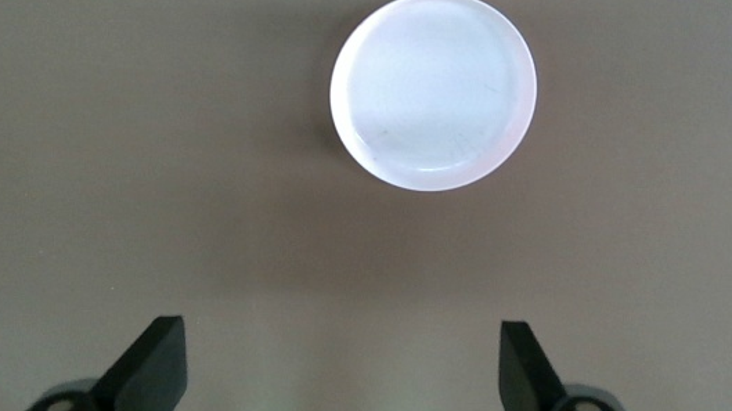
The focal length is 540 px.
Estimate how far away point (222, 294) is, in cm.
56.0
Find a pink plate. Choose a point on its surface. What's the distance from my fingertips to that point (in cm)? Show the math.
Where the fingertips would meet: pixel (347, 332), depth ≈ 16.4 cm
Pink plate: pixel (433, 92), depth ≈ 49.4 cm
Ahead = object depth - fingertip depth = 49.4 - 16.4 = 33.0 cm
Right of the fingertips ≈ 5.8 cm
Down from the fingertips ≈ -10.2 cm
Straight-line distance = √(ahead² + right² + down²) = √(33.0² + 5.8² + (-10.2)²) = 35.0 cm
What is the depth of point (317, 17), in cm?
47.0
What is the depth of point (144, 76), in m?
0.48
